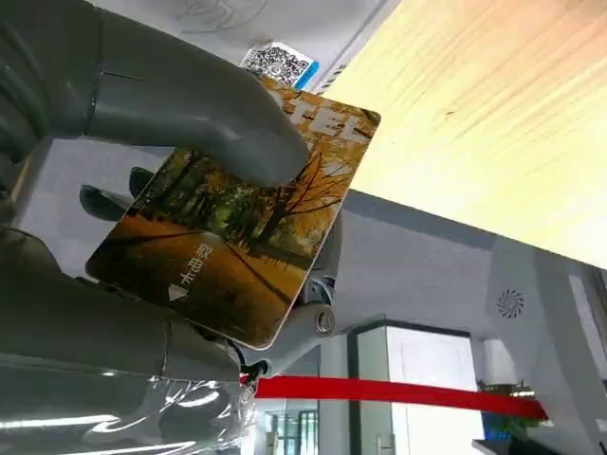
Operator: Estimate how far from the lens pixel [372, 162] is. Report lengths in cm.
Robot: Pixel [372, 162] sits about 23.6cm away.
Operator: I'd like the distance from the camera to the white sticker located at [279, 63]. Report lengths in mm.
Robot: About 148mm from the camera.
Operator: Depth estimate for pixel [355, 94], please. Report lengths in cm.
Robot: Somewhere near 18.8cm.
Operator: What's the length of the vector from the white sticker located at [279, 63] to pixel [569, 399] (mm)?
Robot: My estimate is 1228mm.
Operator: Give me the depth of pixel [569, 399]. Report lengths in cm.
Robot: Around 103.8cm.
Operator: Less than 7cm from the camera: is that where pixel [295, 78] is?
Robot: No
